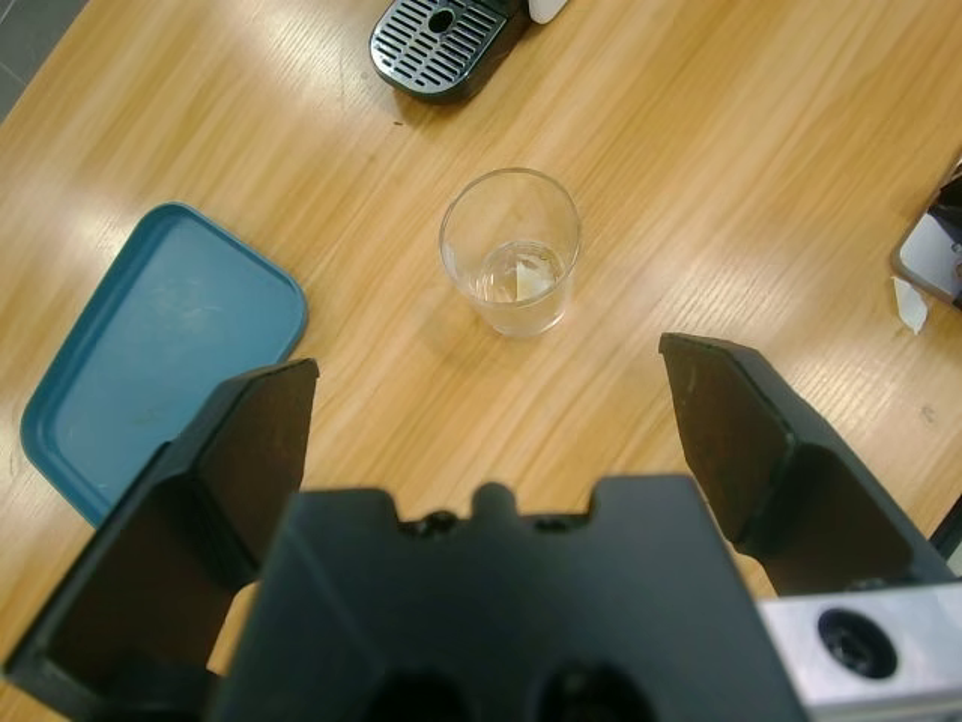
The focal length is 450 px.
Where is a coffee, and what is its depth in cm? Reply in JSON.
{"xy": [519, 277], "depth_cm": 30.5}
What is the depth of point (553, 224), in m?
0.290
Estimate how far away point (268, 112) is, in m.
0.353
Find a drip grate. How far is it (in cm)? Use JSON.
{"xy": [439, 36], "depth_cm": 30.4}
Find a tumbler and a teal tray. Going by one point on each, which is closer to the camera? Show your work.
Tumbler: at (511, 248), depth ≈ 30.7 cm
Teal tray: at (152, 354), depth ≈ 34.6 cm
Depths: 30.7 < 34.6
Answer: tumbler
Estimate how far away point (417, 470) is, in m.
0.305
